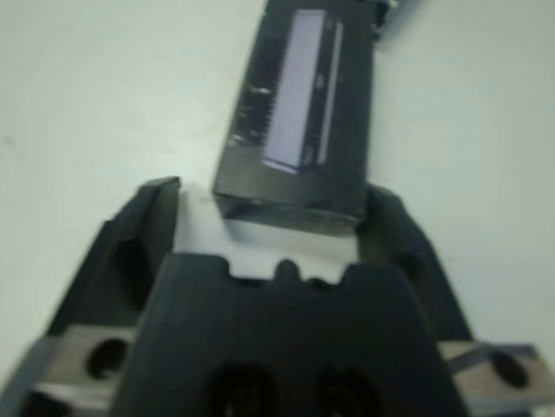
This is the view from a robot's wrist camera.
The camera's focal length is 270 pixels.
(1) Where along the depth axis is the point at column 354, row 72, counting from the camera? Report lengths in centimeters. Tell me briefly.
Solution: Approximately 11.7 centimeters.
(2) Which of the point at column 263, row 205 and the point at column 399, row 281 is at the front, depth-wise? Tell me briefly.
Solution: That would be the point at column 399, row 281.
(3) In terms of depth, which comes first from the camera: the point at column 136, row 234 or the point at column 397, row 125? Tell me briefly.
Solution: The point at column 136, row 234 sits closer.
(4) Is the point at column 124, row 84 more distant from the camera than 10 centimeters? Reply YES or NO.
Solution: YES
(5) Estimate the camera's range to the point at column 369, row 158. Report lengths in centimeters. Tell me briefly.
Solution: 12.7 centimeters from the camera.
